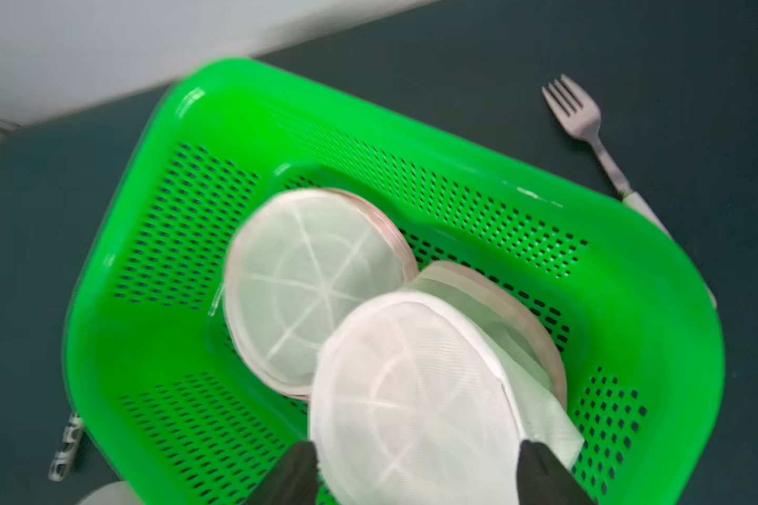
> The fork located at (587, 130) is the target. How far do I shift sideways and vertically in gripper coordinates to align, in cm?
right by 12.4, then up by 5.3
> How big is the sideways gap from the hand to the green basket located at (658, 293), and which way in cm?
right by 11.3
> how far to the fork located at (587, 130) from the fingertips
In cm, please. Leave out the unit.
24.6
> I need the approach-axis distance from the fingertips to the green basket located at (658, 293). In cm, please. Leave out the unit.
7.9
